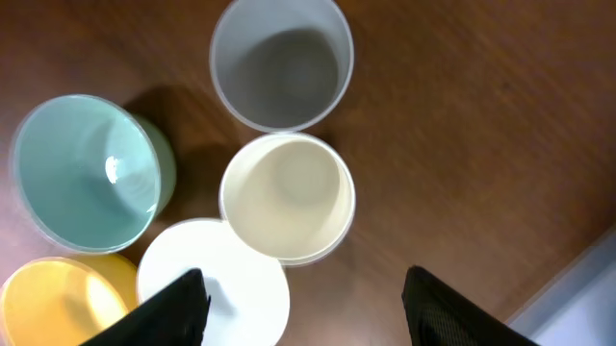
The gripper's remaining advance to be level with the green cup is 19 cm.
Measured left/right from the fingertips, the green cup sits 20 cm left.
